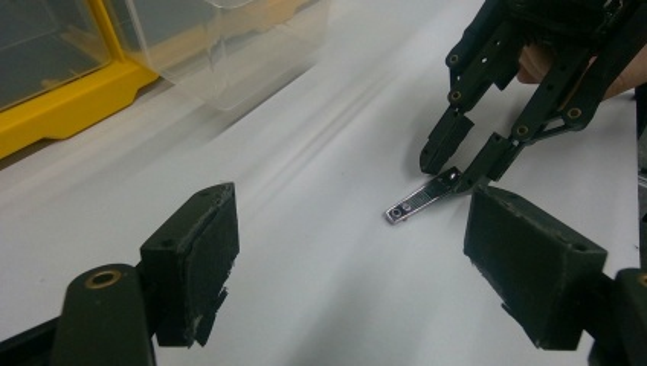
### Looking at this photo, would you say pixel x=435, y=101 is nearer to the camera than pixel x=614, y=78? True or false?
false

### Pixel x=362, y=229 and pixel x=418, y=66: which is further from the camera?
Pixel x=418, y=66.

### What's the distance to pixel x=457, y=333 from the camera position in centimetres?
Close to 15.8 centimeters.

